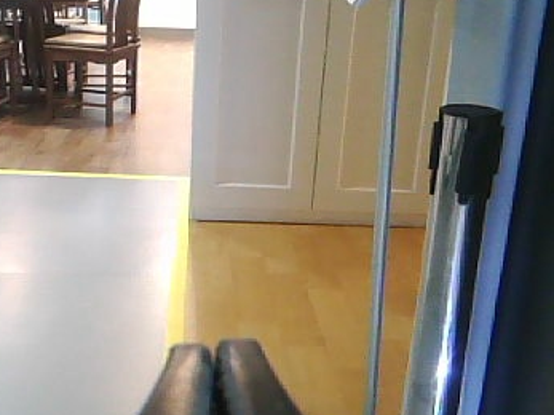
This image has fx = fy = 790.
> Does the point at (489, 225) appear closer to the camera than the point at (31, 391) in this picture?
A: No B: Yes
B: Yes
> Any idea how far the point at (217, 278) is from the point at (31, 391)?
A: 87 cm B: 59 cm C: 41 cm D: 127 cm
A: 87 cm
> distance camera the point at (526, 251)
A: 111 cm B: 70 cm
A: 111 cm
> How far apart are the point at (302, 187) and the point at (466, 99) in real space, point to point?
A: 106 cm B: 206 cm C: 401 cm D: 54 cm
B: 206 cm
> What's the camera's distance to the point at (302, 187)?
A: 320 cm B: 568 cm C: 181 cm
A: 320 cm
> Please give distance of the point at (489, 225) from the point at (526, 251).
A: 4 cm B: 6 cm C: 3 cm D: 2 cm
B: 6 cm
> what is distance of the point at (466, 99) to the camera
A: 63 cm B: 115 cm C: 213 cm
B: 115 cm
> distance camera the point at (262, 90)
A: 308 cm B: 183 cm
A: 308 cm
